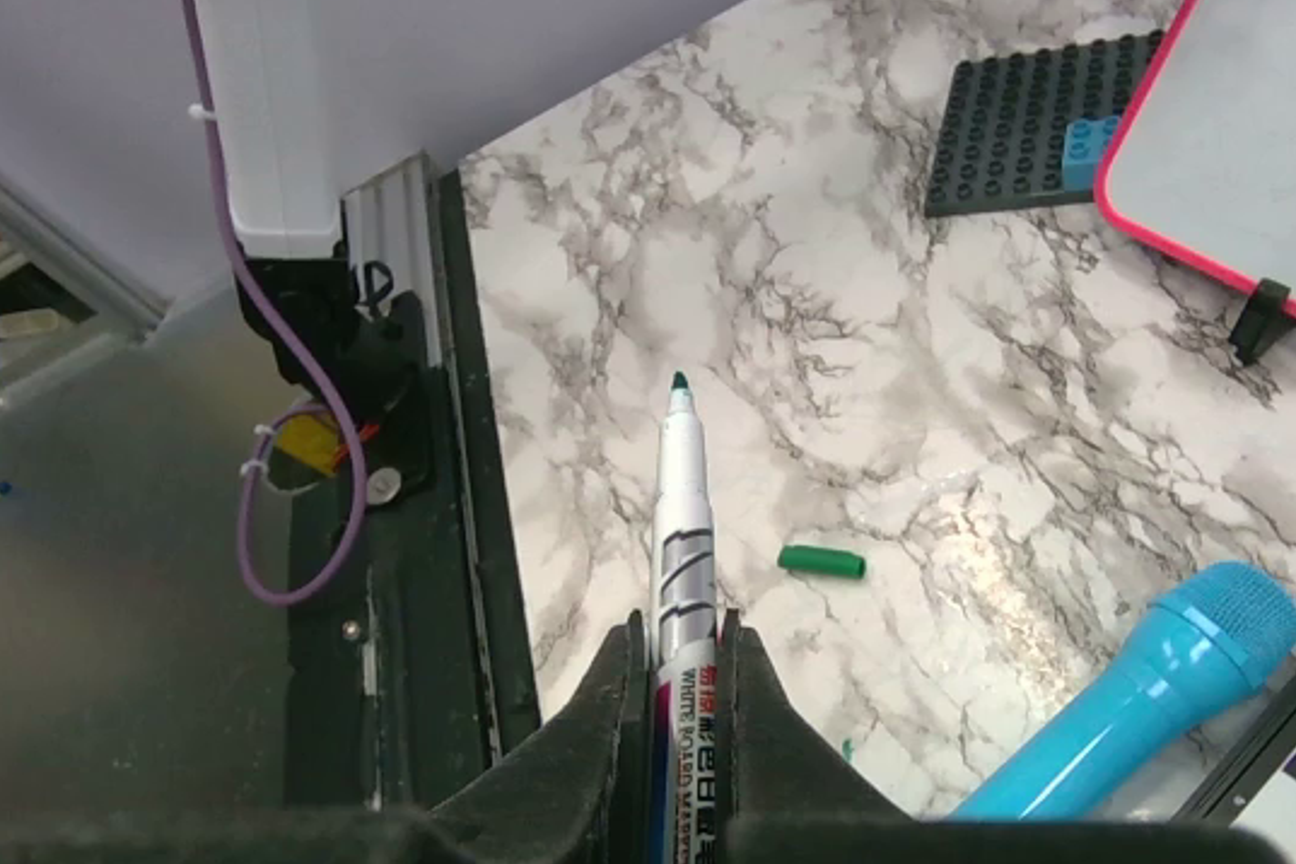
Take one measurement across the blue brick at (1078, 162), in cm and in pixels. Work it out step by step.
Real size ≈ 4.1 cm
Edge pixels: (1067, 190), (1096, 118)
Size in pixels = √((1096 − 1067)² + (190 − 118)²) = 78 px
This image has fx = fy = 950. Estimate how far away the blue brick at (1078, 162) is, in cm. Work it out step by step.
Distance = focal length × real size / size in pixels = 950 × 4.1 / 78 = 49.9 cm
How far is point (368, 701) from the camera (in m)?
0.531
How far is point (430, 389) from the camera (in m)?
0.659
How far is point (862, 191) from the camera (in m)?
0.596
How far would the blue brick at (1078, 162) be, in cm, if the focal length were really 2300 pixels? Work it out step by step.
Distance = focal length × real size / size in pixels = 2300 × 4.1 / 78 = 120.9 cm
